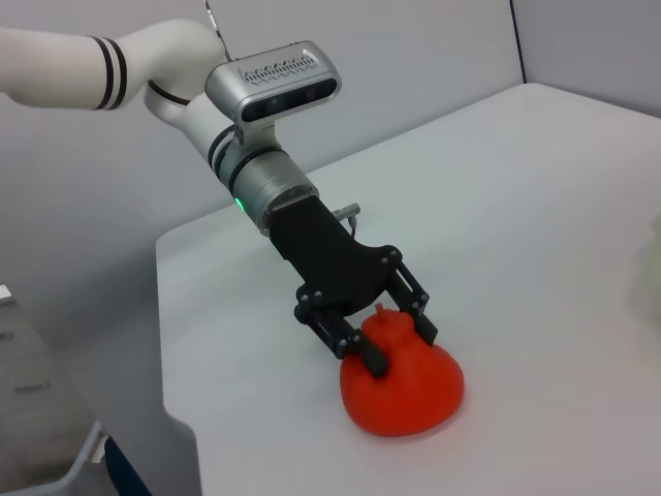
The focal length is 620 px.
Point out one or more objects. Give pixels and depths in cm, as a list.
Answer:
- orange (409, 386): 41.5 cm

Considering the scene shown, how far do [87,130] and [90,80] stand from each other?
0.33 m

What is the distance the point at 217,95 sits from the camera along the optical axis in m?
0.45

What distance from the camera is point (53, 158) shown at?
0.79 m

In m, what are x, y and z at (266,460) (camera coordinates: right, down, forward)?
(-0.050, 0.151, 0.448)

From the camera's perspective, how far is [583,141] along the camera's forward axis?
0.72 m

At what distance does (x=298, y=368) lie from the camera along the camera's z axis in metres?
0.53

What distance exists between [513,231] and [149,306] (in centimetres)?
55.3

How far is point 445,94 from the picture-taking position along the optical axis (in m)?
0.93

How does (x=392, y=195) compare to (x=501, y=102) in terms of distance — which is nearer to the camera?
(x=392, y=195)

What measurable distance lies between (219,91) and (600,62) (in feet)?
1.77

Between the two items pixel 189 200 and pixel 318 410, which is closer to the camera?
pixel 318 410

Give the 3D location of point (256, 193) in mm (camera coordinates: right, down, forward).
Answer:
(-63, -44, 489)

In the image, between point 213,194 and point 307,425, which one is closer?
point 307,425

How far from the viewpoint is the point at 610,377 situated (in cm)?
41.7

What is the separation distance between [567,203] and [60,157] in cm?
60.4

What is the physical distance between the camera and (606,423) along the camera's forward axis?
0.39m

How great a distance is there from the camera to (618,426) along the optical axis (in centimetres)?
38.3
